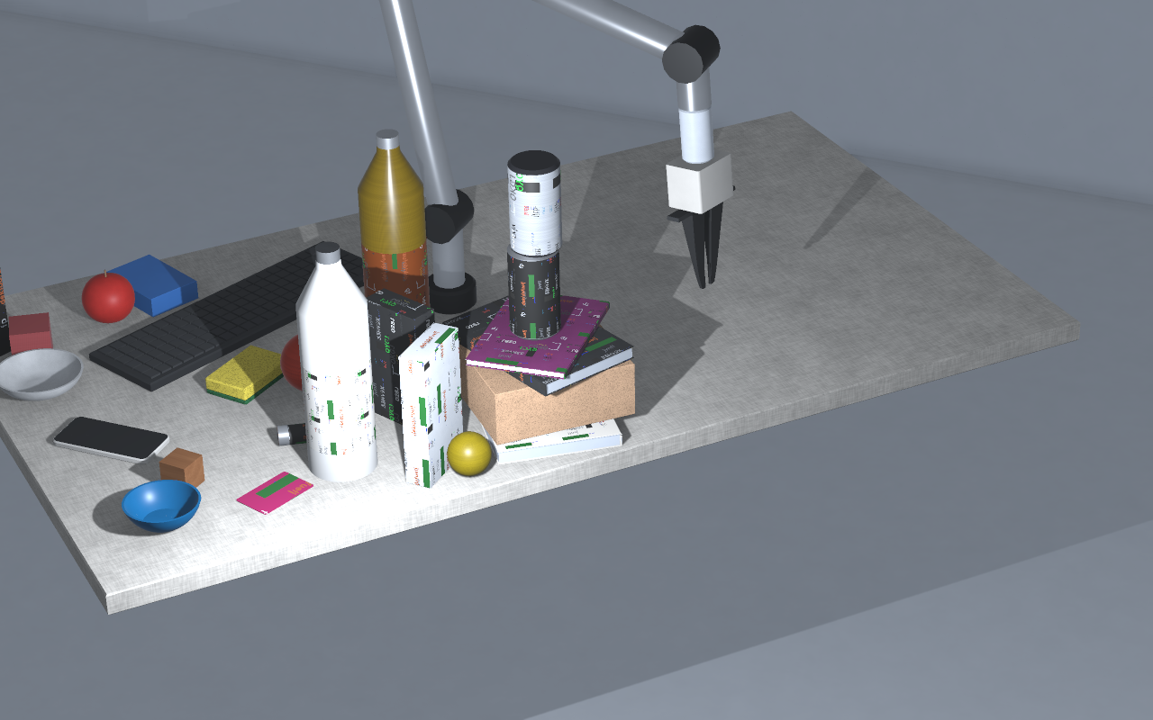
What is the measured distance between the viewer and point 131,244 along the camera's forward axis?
6.095 m

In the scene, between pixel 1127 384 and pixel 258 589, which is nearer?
pixel 258 589

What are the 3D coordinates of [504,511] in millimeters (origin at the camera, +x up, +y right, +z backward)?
(-283, -133, -5128)

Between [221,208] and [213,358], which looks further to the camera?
[221,208]

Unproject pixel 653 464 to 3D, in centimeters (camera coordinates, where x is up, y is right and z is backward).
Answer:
(-20.0, 14.7, -525.9)

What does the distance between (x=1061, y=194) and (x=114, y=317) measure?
2977mm

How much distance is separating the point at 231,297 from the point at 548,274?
1.927 ft

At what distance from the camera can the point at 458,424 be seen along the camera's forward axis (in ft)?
11.453

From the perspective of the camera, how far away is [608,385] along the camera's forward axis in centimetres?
352.6

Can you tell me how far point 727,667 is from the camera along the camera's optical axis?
184.80 inches

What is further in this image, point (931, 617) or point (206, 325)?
point (931, 617)

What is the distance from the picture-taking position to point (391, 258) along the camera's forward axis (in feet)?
12.053

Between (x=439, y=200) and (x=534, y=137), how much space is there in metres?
2.780

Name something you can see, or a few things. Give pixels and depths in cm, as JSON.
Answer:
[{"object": "block", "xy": [30, 332], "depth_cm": 371.2}, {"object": "card", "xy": [275, 492], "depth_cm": 345.1}]

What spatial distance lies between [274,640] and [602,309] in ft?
4.684

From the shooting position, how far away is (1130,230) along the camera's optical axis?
19.863 ft

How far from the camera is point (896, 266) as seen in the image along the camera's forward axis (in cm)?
393.8

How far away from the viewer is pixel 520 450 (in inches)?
137.77
